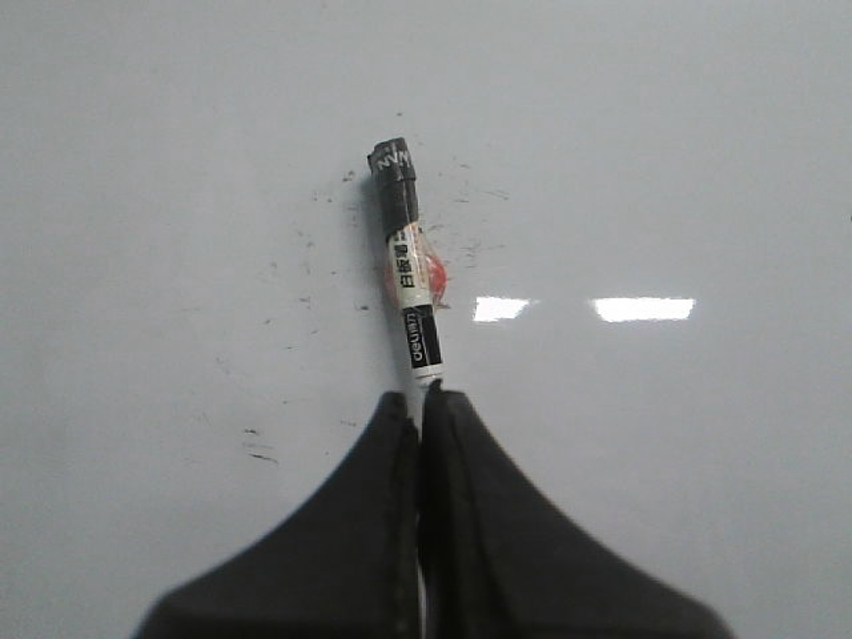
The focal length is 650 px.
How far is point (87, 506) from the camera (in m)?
0.314
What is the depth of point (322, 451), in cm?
31.5
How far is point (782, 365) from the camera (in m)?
0.316
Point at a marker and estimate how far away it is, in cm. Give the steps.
Location: (392, 169)
Edges: (386, 142), (434, 378)
Size in the image = √((434 - 386)² + (378 - 142)²) = 241 px
True size ≈ 11.1 cm
Depth = focal length · true size / size in the image = 650 · 11.1 / 241 = 29.9 cm
